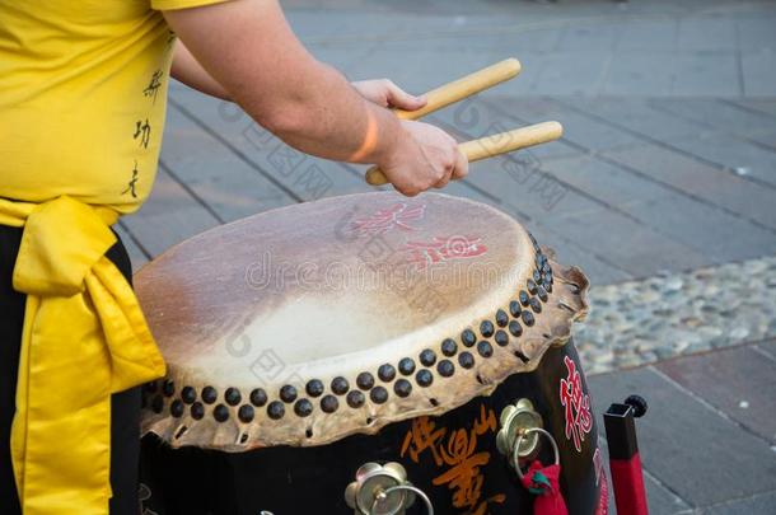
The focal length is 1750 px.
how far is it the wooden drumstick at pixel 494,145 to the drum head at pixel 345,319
1.2 feet

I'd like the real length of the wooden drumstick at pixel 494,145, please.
1.0 feet

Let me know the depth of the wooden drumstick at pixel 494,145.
8.9 feet

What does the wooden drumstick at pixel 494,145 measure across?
0.1 feet

